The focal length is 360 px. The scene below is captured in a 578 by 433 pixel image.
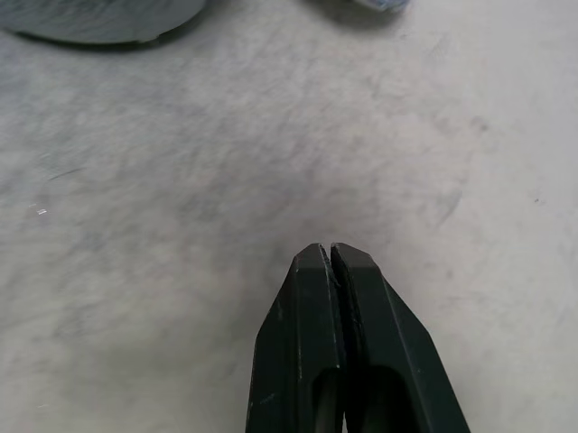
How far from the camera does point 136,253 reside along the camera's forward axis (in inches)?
3.83

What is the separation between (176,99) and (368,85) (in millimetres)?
78

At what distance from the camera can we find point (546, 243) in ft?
0.532

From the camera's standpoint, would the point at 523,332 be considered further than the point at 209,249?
Yes

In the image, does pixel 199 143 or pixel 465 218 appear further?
pixel 465 218

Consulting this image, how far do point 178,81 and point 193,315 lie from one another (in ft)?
0.239

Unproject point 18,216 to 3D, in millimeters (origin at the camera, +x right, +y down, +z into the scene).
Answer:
(-67, 0, 89)

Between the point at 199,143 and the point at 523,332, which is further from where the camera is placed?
the point at 523,332

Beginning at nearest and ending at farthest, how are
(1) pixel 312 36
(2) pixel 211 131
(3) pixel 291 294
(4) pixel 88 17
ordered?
(3) pixel 291 294
(4) pixel 88 17
(2) pixel 211 131
(1) pixel 312 36

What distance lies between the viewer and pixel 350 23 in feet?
0.488

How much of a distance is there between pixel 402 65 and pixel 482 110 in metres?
0.049

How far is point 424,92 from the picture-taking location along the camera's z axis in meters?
0.157

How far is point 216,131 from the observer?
11.4cm

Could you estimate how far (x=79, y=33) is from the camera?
9.6cm

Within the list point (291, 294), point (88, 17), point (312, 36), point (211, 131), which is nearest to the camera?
point (291, 294)

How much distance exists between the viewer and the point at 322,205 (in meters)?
0.123

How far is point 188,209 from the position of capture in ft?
0.346

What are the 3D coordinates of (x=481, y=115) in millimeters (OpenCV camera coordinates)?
(95, -49, 169)

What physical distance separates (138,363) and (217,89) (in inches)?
3.38

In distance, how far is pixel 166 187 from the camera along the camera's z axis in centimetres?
10.4

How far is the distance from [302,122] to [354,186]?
0.030m

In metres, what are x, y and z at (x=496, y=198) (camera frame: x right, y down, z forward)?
(0.095, -0.009, 0.157)

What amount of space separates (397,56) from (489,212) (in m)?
0.079
